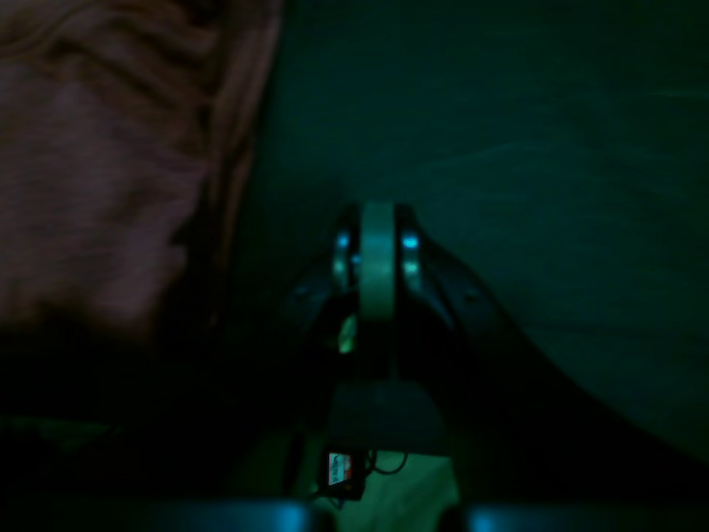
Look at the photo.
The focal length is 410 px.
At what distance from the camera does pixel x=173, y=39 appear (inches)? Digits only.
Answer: 6.6
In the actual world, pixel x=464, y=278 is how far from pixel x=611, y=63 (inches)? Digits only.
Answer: 4.8
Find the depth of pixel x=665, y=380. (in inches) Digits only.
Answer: 5.8
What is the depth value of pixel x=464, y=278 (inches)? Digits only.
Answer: 3.2
